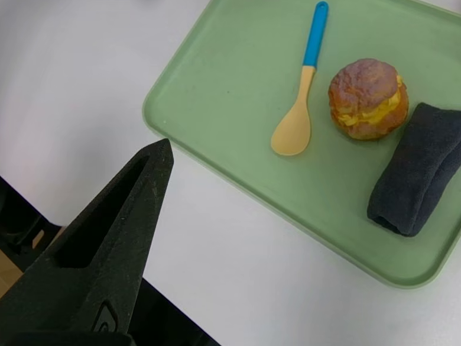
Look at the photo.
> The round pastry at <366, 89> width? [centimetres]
7.3cm
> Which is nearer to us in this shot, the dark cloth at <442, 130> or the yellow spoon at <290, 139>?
The dark cloth
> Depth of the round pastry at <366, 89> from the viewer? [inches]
13.7in
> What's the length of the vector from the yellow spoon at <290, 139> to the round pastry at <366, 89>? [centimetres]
10.3cm
